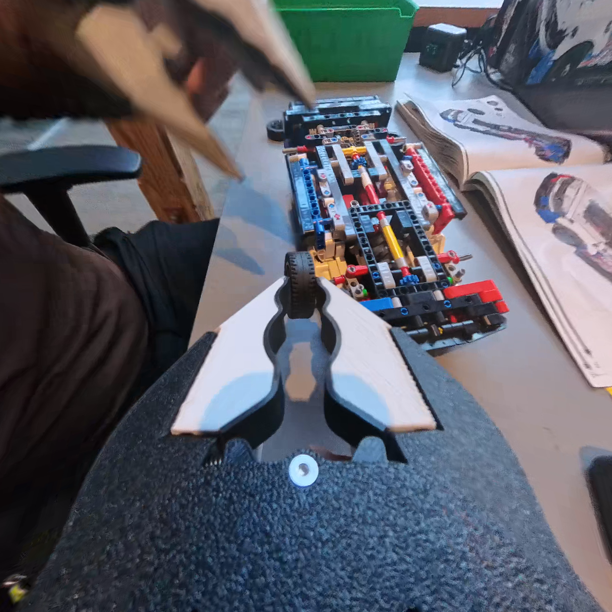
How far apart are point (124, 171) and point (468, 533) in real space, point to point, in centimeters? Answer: 53.0 cm.
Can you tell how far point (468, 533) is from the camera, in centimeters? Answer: 4.3 cm.
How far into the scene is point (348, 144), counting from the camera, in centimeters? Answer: 25.9 cm.
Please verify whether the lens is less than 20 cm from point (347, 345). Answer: Yes.
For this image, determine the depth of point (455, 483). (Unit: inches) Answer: 2.1 in.
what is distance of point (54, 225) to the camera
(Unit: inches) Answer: 17.7 in.
